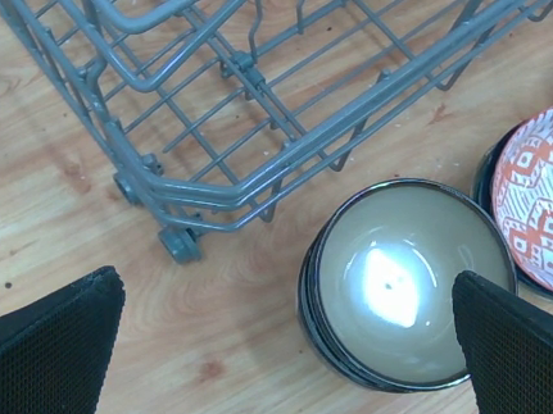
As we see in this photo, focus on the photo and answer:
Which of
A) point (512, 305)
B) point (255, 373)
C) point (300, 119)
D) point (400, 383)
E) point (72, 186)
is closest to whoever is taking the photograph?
point (512, 305)

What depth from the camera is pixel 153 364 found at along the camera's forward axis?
1.190 feet

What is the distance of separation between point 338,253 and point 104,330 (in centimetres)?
19.2

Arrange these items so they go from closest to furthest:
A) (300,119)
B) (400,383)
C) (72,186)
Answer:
1. (400,383)
2. (72,186)
3. (300,119)

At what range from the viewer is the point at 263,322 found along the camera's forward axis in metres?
0.377

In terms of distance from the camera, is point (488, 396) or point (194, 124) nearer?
point (488, 396)

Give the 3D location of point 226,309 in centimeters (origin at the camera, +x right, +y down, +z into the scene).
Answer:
(-3.4, 7.0, 37.8)

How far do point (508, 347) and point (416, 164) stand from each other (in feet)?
1.070

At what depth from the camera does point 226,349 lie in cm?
36.9

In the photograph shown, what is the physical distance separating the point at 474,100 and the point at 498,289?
1.178 feet

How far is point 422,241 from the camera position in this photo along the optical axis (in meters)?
0.328

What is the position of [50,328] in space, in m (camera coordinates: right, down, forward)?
(-0.043, 0.023, 0.105)

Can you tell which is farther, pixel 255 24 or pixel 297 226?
pixel 255 24

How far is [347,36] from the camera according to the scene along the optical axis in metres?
0.429

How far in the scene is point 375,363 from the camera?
0.959 ft

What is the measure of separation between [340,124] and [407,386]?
136 mm

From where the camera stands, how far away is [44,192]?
1.304 ft

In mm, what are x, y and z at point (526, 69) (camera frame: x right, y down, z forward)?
(211, -116, 461)

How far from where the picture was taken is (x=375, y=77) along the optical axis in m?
0.448

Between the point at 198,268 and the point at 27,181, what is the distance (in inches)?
5.48

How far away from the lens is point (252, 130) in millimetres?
419

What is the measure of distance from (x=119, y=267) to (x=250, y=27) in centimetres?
22.2

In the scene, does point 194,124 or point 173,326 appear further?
point 194,124
